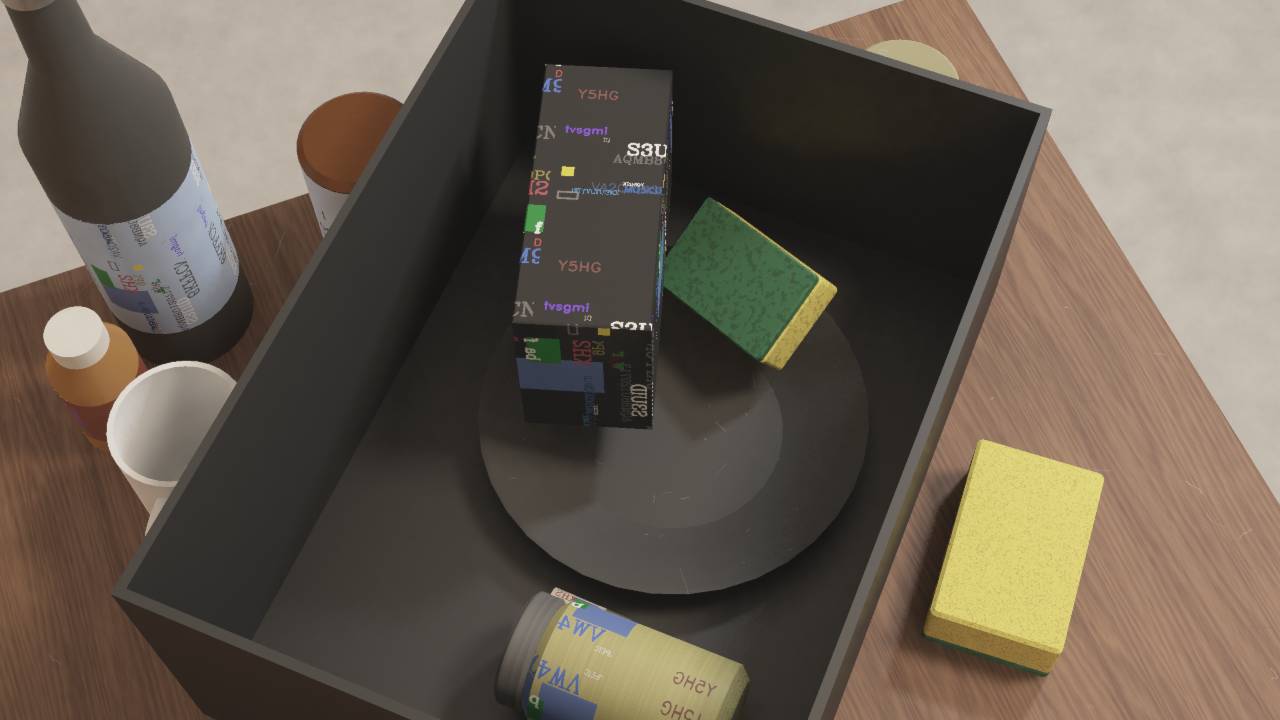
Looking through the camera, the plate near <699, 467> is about 95.8 cm away.
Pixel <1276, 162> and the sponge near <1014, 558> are 146.0 cm apart.
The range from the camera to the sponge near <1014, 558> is 89.5 cm.
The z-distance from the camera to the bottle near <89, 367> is 90.8 cm.
